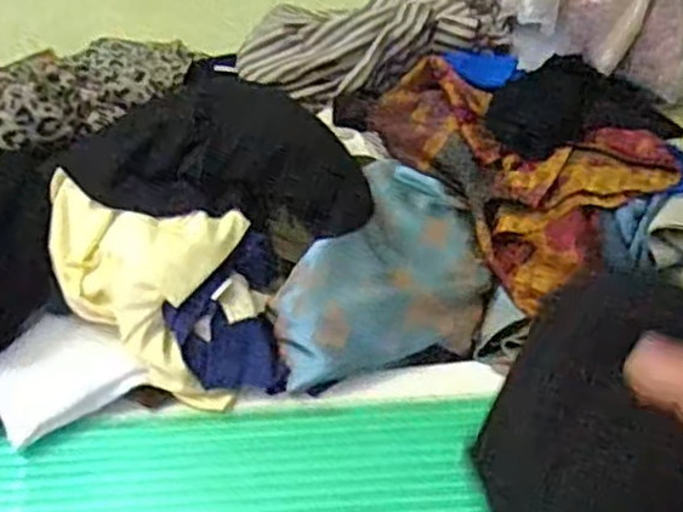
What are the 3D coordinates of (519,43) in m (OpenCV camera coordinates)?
(0.215, -0.257, 0.955)

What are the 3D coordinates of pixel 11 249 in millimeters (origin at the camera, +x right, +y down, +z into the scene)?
(-324, -8, 824)

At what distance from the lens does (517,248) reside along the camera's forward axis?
29.27 inches

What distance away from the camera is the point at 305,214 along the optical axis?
0.737 metres

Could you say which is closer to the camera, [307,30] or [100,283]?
[100,283]

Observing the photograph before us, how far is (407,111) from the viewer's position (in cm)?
85.6

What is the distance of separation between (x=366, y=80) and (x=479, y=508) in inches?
20.03

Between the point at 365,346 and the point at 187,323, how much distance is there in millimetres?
147

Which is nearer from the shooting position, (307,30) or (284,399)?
(284,399)

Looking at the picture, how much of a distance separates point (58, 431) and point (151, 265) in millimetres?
148

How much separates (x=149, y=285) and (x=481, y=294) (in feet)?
0.930

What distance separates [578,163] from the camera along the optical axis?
2.639 feet

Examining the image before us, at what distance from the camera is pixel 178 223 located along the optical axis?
707 mm

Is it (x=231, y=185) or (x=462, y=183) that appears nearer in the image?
(x=231, y=185)

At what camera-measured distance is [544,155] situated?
82.0cm

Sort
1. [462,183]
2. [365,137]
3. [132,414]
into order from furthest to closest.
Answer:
[365,137] > [462,183] > [132,414]

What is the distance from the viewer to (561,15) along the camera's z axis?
85.3cm

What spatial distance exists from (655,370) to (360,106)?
0.609 m

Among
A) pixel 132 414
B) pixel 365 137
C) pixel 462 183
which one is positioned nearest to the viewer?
pixel 132 414

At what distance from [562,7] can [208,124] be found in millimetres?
399

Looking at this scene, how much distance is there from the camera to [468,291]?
71.4 centimetres

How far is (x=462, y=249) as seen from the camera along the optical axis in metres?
0.746

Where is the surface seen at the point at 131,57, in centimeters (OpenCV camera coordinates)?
(-29.8, -28.3, 116.1)
